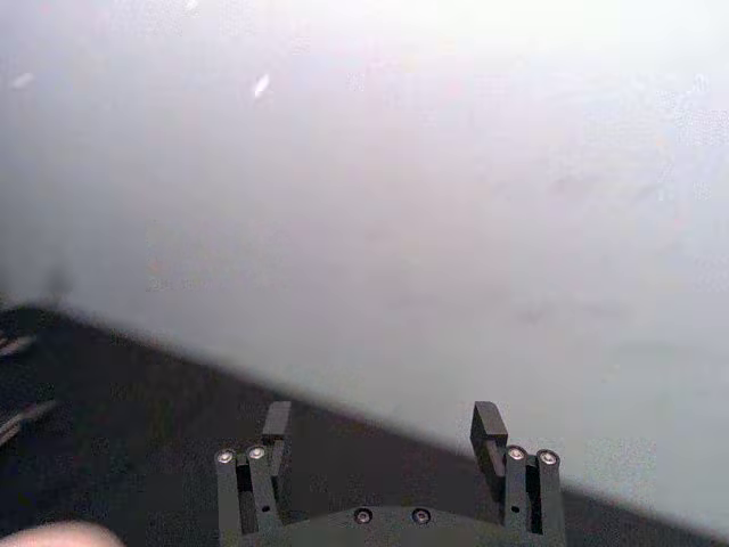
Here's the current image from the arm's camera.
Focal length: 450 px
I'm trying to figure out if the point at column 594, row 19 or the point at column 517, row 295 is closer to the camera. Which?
the point at column 594, row 19
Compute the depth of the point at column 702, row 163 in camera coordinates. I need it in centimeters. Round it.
31 centimeters
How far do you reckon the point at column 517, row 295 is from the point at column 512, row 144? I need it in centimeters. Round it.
13 centimeters
